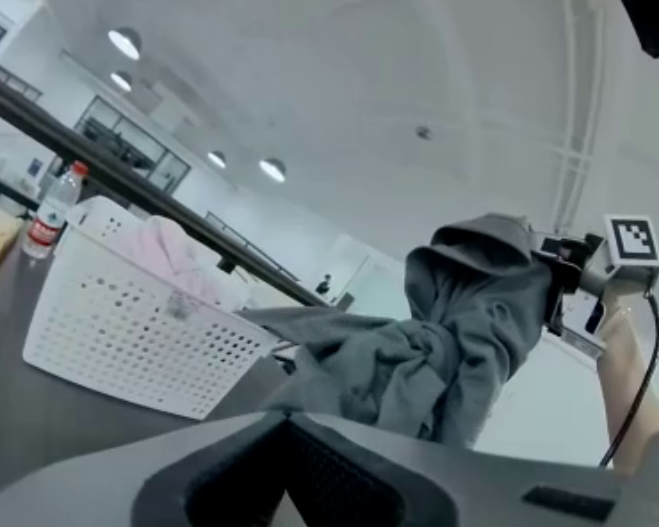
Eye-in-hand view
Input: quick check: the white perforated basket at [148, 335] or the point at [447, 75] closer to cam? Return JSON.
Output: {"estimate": "white perforated basket at [148, 335]"}
